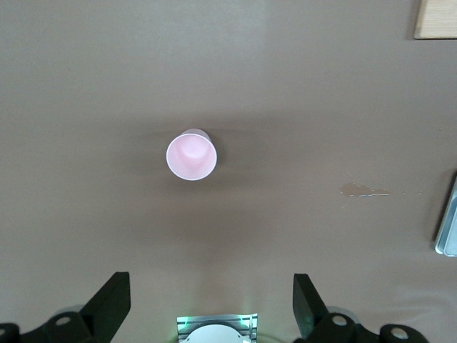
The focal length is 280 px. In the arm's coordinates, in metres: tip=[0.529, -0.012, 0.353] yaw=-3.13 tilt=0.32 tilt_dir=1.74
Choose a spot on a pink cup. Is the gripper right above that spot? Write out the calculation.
Pink cup: at (191, 153)
Where the gripper would land: (213, 129)
Offset right in the image ≈ -0.041 m
Offset up in the image ≈ -0.041 m
Image right, in the arm's axes = (cos(yaw), sin(yaw)) = (cos(-3.13), sin(-3.13)) = (-1.000, -0.012)
Image up, in the arm's axes = (-sin(yaw), cos(yaw)) = (0.012, -1.000)
Move = offset right * image right + offset up * image up = -0.041 * (-1.000, -0.012) + (-0.041) * (0.012, -1.000) = (0.041, 0.041) m
Target = tip + move = (0.529, -0.012) + (0.041, 0.041) = (0.570, 0.029) m
Length of the move = sqrt(0.041^2 + 0.041^2) = 0.058 m
Lined up (within 0.02 m)? 0.058 >= 0.02, so no
